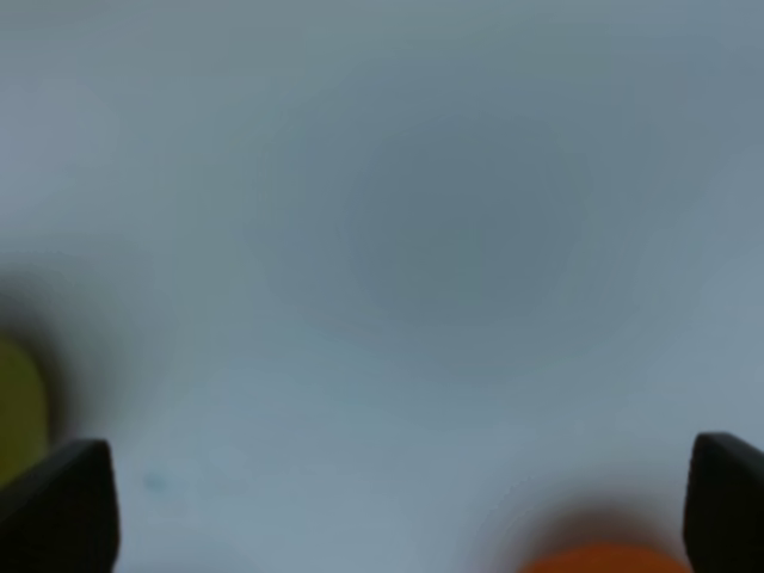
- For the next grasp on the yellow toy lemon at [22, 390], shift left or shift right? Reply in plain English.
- In this image, the yellow toy lemon at [22, 390] sits on the gripper's left.
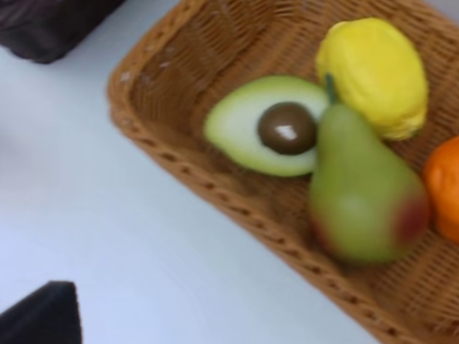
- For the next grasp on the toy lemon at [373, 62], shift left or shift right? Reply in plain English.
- In this image, the toy lemon at [373, 62] sits on the gripper's right.
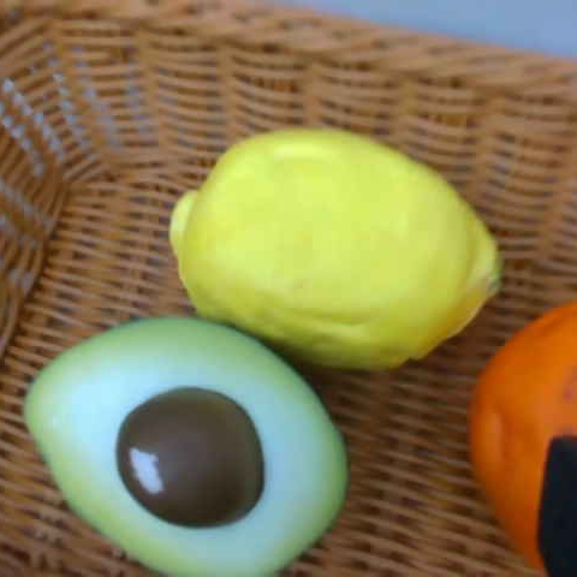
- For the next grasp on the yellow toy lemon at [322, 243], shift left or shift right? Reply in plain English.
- In this image, the yellow toy lemon at [322, 243] sits on the gripper's right.
